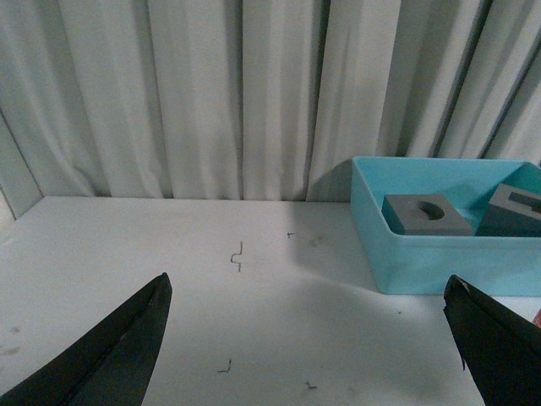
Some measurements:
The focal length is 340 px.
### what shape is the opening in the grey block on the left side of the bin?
the opening looks round.

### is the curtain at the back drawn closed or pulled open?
it's drawn closed across the back.

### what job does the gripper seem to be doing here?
probably picking or packing blocks

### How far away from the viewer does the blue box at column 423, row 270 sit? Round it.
41 centimetres.

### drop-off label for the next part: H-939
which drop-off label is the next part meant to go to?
it should go to H-939.

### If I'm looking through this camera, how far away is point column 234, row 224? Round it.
58 centimetres.

